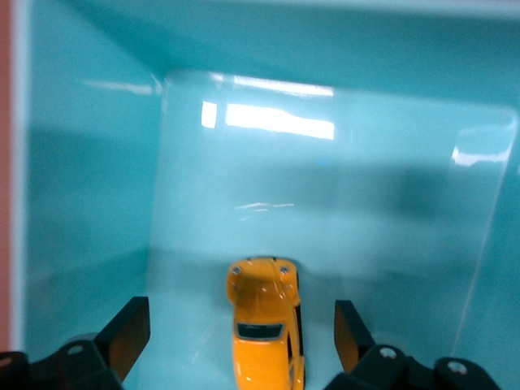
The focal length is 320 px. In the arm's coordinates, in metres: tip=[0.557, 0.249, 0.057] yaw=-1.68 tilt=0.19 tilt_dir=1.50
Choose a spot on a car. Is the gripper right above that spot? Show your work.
Car: at (262, 284)
Going straight down, the gripper lands at: (259, 287)
Offset right in the image ≈ 0.002 m
Offset up in the image ≈ 0.001 m
Image right, in the arm's axes = (cos(yaw), sin(yaw)) = (cos(-1.68), sin(-1.68)) = (-0.109, -0.994)
Image up, in the arm's axes = (-sin(yaw), cos(yaw)) = (0.994, -0.109)
Move = offset right × image right + offset up × image up = 0.002 × (-0.109, -0.994) + 0.001 × (0.994, -0.109) = (0.001, -0.002) m
Target = tip + move = (0.557, 0.249) + (0.001, -0.002) = (0.558, 0.247) m
Distance to move = √(0.001² + (-0.002)²) = 0.002 m
Lined up (within 0.02 m)? 0.002 < 0.02, so yes
